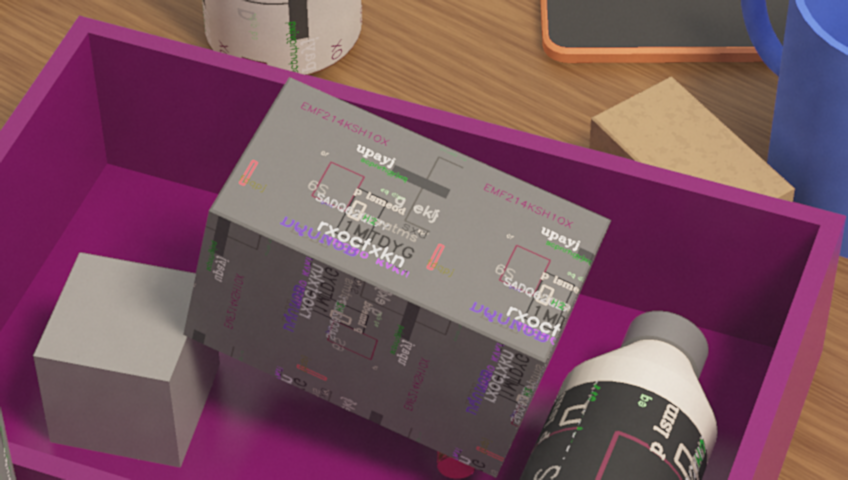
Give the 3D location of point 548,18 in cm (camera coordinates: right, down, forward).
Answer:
(5.2, -9.3, 105.2)

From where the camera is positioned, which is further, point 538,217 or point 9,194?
point 9,194

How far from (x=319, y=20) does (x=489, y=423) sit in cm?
23.6

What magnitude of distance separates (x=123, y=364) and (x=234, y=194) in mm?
86

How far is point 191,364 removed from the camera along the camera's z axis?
89.3 cm

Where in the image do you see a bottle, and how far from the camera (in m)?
(632, 410), 0.842 m

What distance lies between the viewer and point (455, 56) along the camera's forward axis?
3.443 feet

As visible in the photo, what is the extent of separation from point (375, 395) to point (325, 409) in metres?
0.06

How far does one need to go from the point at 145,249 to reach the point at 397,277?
0.18 metres

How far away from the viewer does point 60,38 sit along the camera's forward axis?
1.06 metres

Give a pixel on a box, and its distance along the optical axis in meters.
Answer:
[390, 275], 0.818 meters

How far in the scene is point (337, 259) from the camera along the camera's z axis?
818 mm

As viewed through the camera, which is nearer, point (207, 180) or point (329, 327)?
point (329, 327)

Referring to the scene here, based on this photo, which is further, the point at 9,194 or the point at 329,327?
the point at 9,194

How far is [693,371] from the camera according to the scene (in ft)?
2.92

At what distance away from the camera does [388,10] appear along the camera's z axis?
1.07m

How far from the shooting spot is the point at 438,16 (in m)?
1.07

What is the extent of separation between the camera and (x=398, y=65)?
3.432 feet

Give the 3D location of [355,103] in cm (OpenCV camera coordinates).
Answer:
(-2.5, -5.0, 92.6)
